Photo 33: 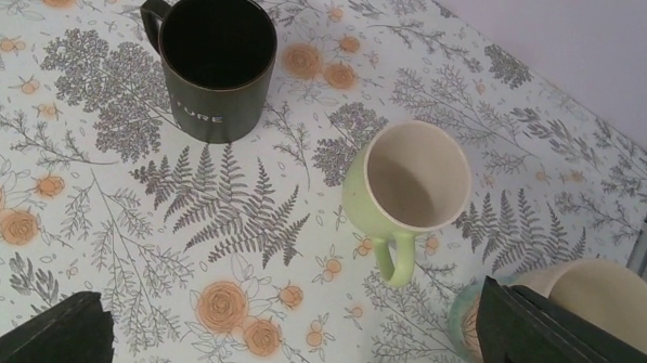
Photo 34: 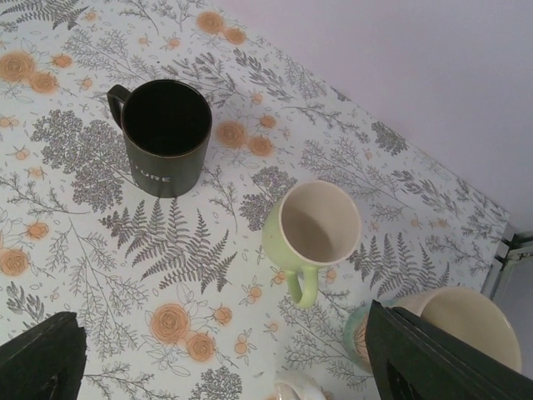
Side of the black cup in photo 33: left.
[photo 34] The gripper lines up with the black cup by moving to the left.
